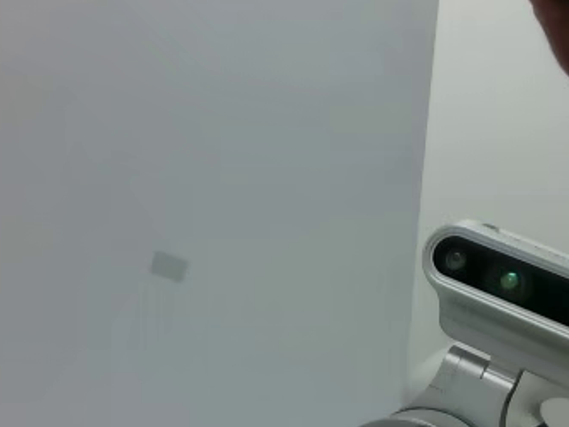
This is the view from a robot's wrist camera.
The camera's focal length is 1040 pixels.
The photo places the surface at 233,200 at a depth of 34.8 inches.
Taking depth into account, the surface at 243,385 and the surface at 294,60 are 10.9 inches apart.
The surface at 439,144 and the surface at 180,135 sit about 38.8 inches from each other.
The camera's distance to the surface at 337,243 comes out to 34.4 inches.
The 3D distance between the surface at 323,111 and the surface at 337,243 comes to 4.4 inches.
In this image, the depth of the surface at 243,385 is roughly 34.3 inches.
From the lens, the surface at 439,144 is about 71.4 inches away.
